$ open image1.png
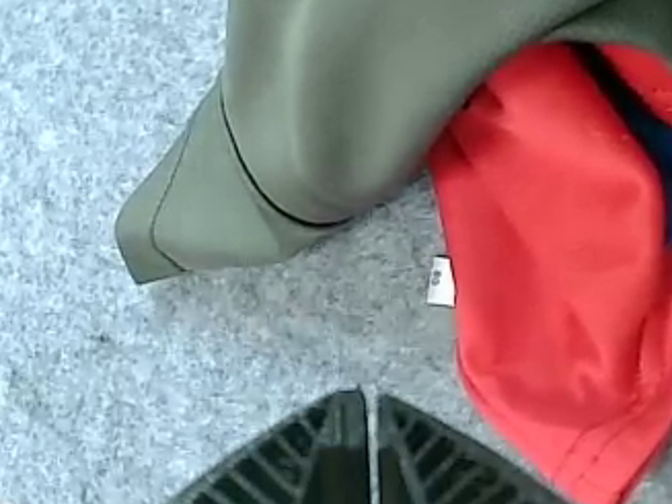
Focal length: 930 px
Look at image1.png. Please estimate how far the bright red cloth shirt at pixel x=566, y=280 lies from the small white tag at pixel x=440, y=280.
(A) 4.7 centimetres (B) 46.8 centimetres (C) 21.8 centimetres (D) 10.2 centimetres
(A) 4.7 centimetres
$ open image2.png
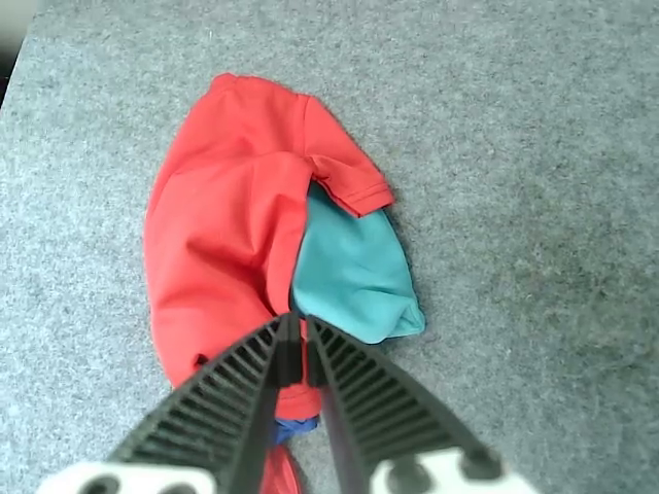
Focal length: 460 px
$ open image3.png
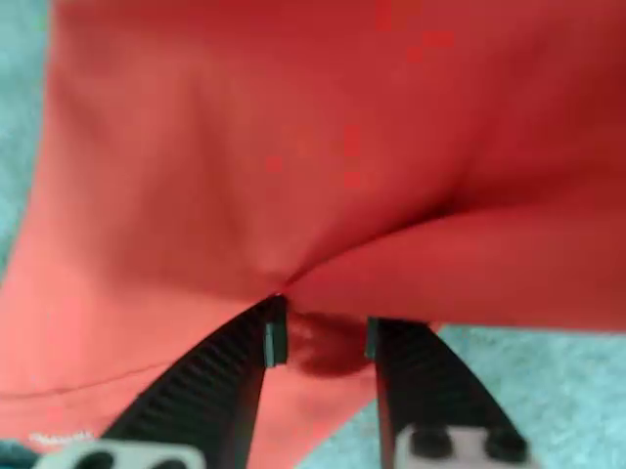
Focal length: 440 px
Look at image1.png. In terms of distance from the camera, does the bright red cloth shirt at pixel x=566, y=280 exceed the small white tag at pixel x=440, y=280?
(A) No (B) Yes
(A) No
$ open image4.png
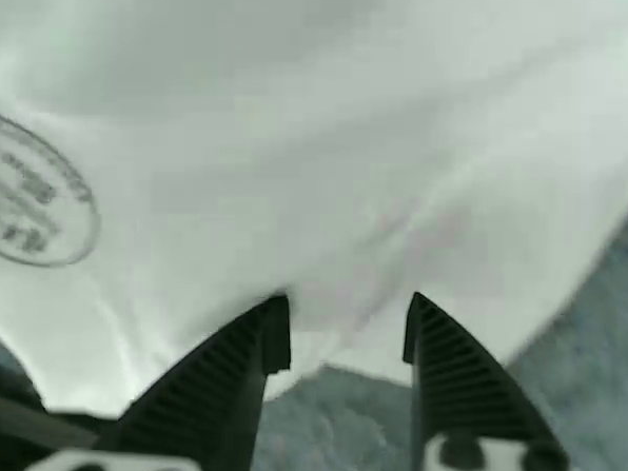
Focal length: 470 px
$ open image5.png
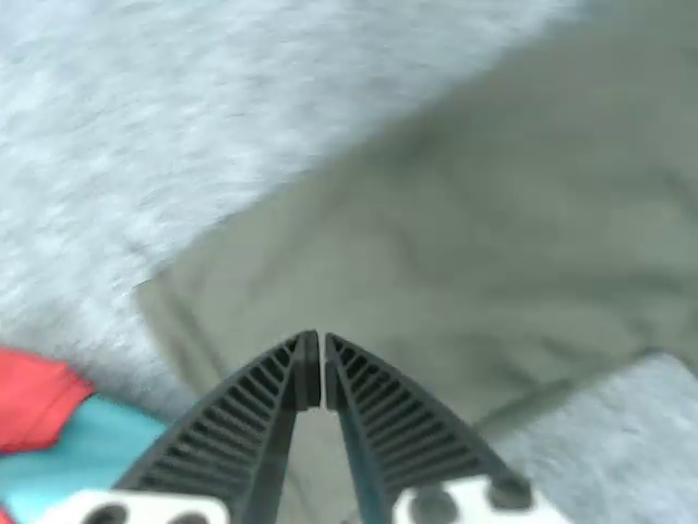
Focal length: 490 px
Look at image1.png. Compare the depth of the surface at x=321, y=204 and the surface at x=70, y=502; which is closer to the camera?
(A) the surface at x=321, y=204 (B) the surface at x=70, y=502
(A) the surface at x=321, y=204
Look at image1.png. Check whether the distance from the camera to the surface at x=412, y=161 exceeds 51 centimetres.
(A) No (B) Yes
(A) No
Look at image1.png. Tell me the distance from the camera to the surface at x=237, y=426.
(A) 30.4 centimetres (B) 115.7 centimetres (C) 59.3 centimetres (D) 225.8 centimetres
(A) 30.4 centimetres
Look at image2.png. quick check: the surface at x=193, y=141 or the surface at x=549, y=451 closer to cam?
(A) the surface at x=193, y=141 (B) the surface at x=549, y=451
(B) the surface at x=549, y=451
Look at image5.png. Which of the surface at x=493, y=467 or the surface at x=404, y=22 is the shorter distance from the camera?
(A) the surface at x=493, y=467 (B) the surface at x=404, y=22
(A) the surface at x=493, y=467
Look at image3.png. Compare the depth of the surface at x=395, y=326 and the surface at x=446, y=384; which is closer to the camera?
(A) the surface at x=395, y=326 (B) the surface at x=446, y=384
(B) the surface at x=446, y=384
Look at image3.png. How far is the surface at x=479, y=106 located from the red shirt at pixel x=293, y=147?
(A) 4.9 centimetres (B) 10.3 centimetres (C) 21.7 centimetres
(A) 4.9 centimetres
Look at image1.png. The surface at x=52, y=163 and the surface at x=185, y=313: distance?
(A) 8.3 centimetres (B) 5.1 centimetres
(A) 8.3 centimetres
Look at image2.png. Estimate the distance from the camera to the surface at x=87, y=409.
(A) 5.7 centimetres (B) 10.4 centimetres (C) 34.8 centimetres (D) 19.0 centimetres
(C) 34.8 centimetres
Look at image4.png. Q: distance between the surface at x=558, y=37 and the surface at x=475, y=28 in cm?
2.1 centimetres
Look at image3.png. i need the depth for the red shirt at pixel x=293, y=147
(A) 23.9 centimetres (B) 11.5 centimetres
(B) 11.5 centimetres
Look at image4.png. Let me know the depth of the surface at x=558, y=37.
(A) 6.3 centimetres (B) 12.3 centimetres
(B) 12.3 centimetres
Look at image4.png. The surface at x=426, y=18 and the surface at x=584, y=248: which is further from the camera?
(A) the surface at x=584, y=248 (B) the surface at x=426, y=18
(A) the surface at x=584, y=248
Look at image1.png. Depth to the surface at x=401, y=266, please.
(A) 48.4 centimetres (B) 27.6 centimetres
(B) 27.6 centimetres
